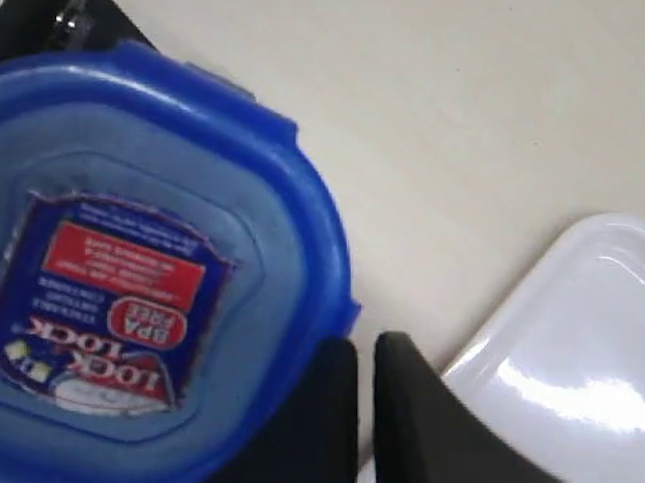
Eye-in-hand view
[request] Which of the point at 110,440 or the point at 304,131 is the shorter distance from the camera?
[reply] Measured from the camera, the closer of the point at 110,440 and the point at 304,131 is the point at 110,440.
[request] How far from the camera would you say the blue lid located at 114,284 is?
[reply] The blue lid located at 114,284 is at a depth of 5.1 in.
[request] which one closer to camera, the point at 134,237 or the point at 518,7?
[reply] Comparing how far the point at 134,237 and the point at 518,7 are from the camera, the nearer is the point at 134,237.
[request] Tell me the distance between the blue lid located at 114,284 and the point at 110,440.
[reply] The distance of the blue lid located at 114,284 from the point at 110,440 is about 1.2 in.
[request] What's the length of the vector from the point at 473,454 to the point at 304,131?
[reply] A straight line from the point at 473,454 to the point at 304,131 would be 10.2 in long.
[request] Where along the depth axis is the point at 473,454, counting from the camera?
[reply] Seen from the camera, the point at 473,454 lies at a depth of 3.0 in.
[request] Depth estimate for the point at 407,450, please.
[reply] In this image, the depth of the point at 407,450 is roughly 3.1 in.
[request] How far does the camera sit from the point at 432,221?
[reply] The point at 432,221 lies at roughly 12.6 in from the camera.
